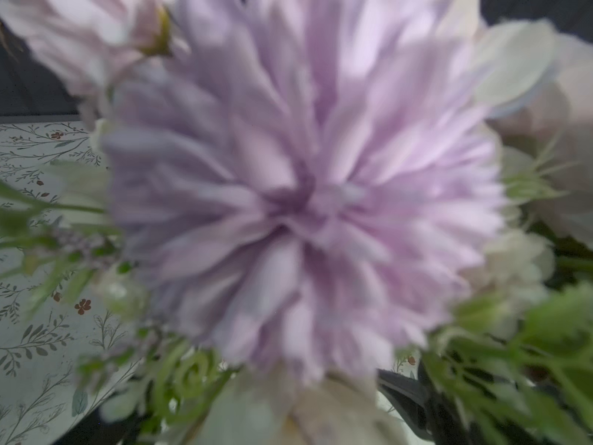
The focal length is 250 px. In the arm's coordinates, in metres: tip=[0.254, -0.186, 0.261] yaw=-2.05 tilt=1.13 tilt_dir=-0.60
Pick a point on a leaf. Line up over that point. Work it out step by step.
Leaf: pixel (79, 404)
Where the gripper would land: (238, 407)
Offset right in the image: about -0.162 m
Offset up in the image: about 0.002 m
Image right, in the arm's axes = (cos(yaw), sin(yaw)) = (cos(-2.05), sin(-2.05)) = (-0.461, -0.887)
Image up, in the arm's axes = (-sin(yaw), cos(yaw)) = (0.887, -0.461)
Move = offset right * image right + offset up * image up = -0.162 * (-0.461, -0.887) + 0.002 * (0.887, -0.461) = (0.076, 0.143) m
Goal = tip + move = (0.254, -0.186) + (0.076, 0.143) = (0.330, -0.043) m
Distance to move = sqrt(0.076^2 + 0.143^2) = 0.162 m
Lined up already (within 0.02 m)? 0.162 >= 0.02, so no
